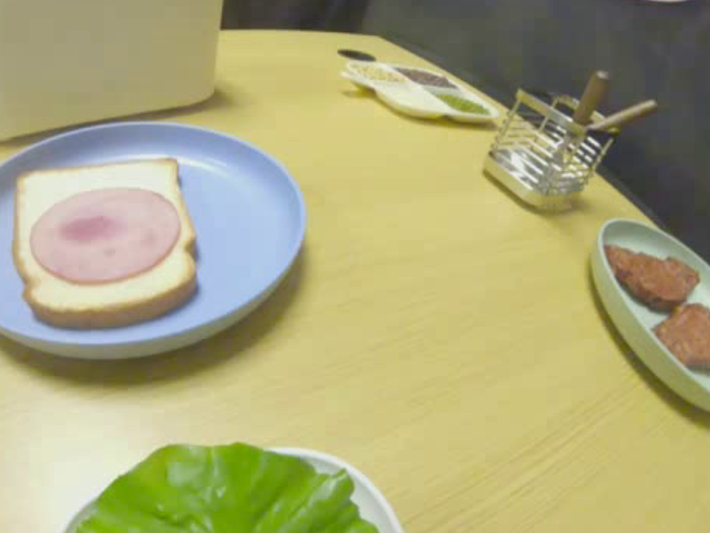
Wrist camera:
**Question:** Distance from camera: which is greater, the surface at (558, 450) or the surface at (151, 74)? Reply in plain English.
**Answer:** The surface at (151, 74) lies farther out.

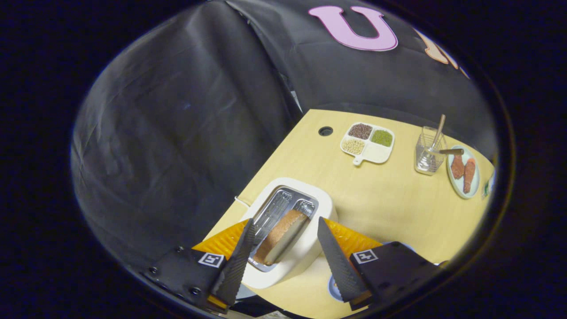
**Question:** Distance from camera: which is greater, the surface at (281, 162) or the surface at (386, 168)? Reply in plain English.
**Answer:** The surface at (281, 162) lies farther out.

